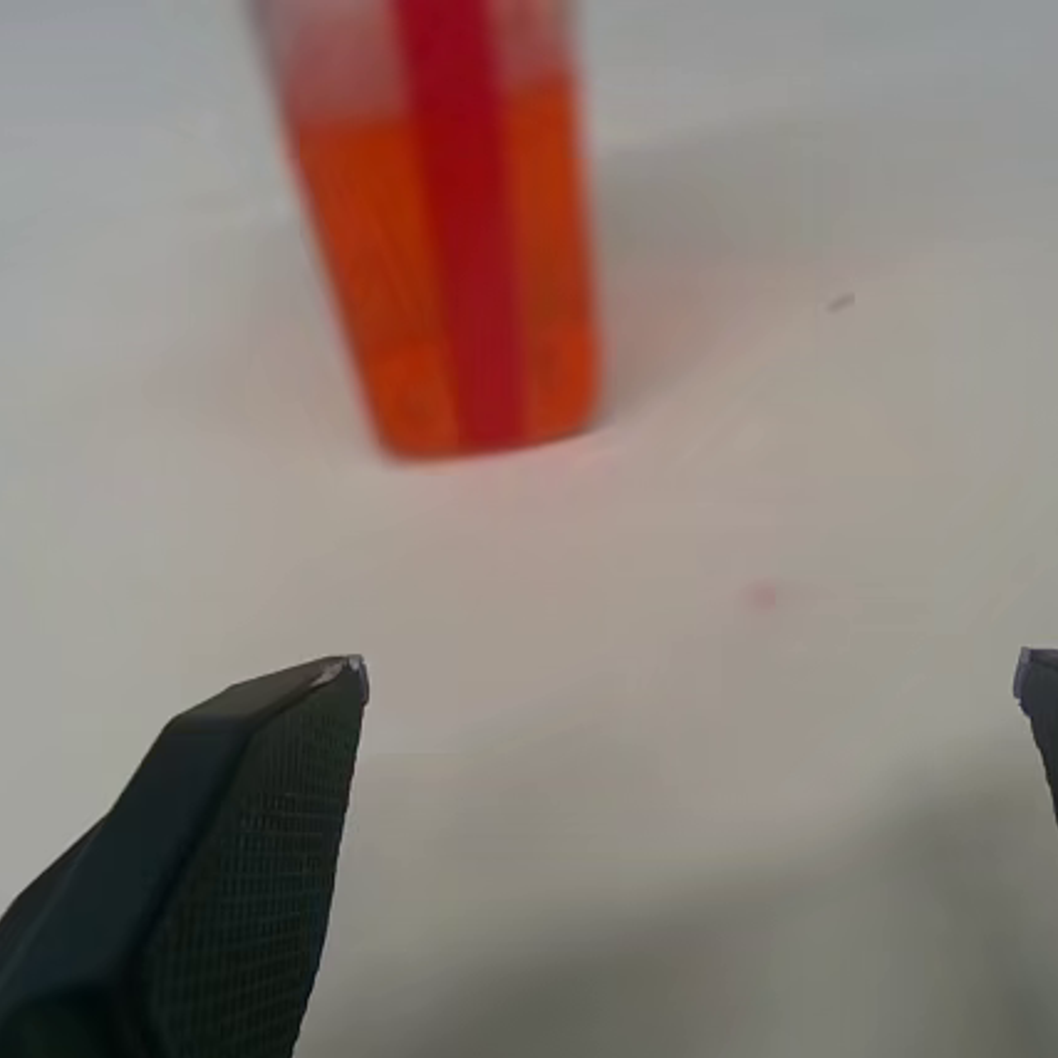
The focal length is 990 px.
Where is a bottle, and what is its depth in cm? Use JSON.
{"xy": [427, 110], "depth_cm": 13.6}
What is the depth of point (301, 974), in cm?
8.1
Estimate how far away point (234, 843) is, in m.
0.070
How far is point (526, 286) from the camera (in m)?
0.165
